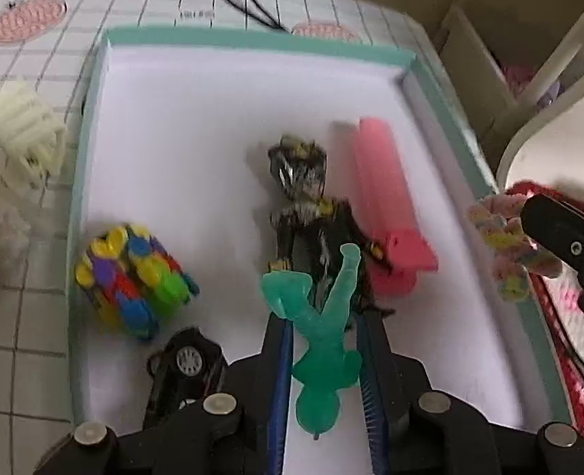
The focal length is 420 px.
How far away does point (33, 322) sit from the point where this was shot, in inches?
Maybe 6.3 inches.
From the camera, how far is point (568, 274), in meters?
Somewhere near 0.284 meters.
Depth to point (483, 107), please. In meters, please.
I'd say 0.398 meters.
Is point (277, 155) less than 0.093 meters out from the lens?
No.
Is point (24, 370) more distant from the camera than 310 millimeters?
No.
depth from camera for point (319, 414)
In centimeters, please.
About 11.5 centimeters from the camera.
